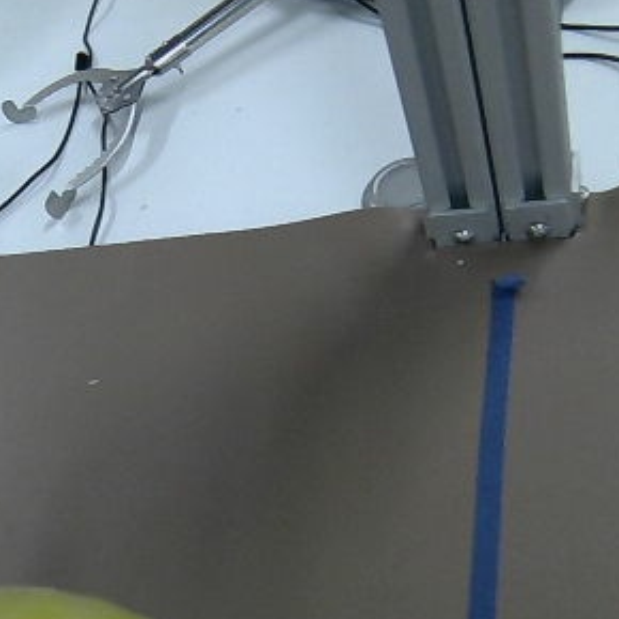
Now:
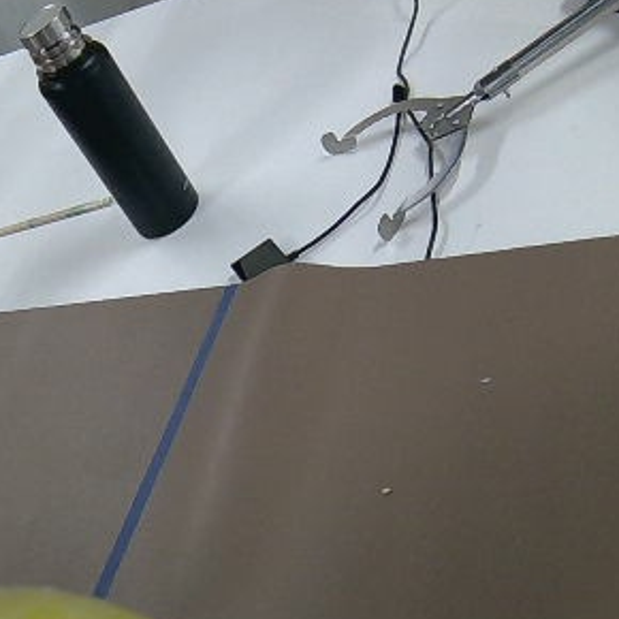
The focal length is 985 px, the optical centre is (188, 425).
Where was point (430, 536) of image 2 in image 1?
[21, 549]
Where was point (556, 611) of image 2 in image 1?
out of view
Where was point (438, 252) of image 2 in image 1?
[102, 235]
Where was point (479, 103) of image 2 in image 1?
[150, 78]
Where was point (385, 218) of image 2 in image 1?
[53, 196]
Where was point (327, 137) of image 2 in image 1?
[7, 105]
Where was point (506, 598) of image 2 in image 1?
hidden
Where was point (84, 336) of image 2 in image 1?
out of view
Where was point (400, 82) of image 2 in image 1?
[84, 49]
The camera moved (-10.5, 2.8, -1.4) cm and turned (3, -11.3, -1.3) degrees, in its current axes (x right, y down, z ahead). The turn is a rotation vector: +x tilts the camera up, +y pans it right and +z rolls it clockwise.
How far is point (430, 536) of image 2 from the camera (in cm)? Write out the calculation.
Match in image 1: (21, 549)
Lens distortion: small
With the camera's turn undone = (21, 549) rotated by (-3, 11.3, 1.3) degrees = (213, 598)
Shift in x = 213 - 430 = -217 px
Pixels from centre = 213 - 188 = 25 px
Depth = (focal length * move right - pixels from centre * move ahead) / shift = (985 * (-10.5) - 25 * (-1.4)) / (-217) = (-10342.5 - (-35)) / (-217) = -10307.5 / (-217) = 47.5 cm
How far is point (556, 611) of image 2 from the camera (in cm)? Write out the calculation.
Match in image 1: out of view, so can't triangulate
Depth by eye ≈ 42.3 cm
